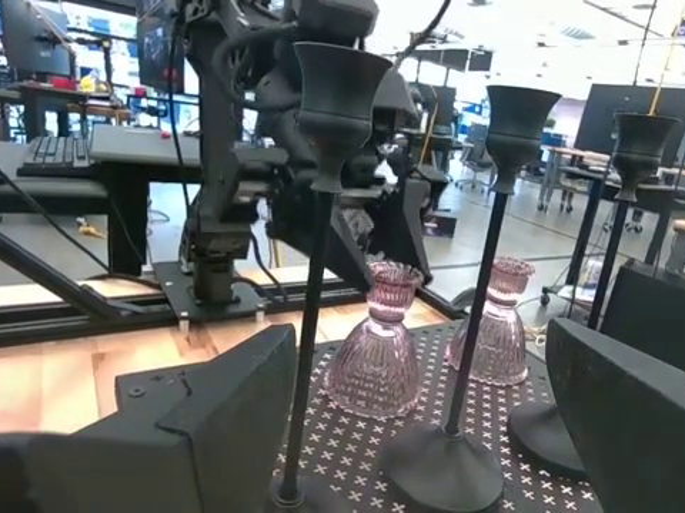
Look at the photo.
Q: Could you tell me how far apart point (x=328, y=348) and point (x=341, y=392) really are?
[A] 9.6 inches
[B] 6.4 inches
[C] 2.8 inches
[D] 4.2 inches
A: C
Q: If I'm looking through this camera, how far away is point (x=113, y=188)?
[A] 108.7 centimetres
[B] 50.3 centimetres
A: A
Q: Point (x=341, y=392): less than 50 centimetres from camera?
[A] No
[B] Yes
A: B
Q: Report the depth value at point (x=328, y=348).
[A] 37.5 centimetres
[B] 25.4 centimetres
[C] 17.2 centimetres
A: A
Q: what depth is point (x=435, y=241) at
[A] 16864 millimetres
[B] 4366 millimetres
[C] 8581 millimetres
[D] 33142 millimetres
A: B
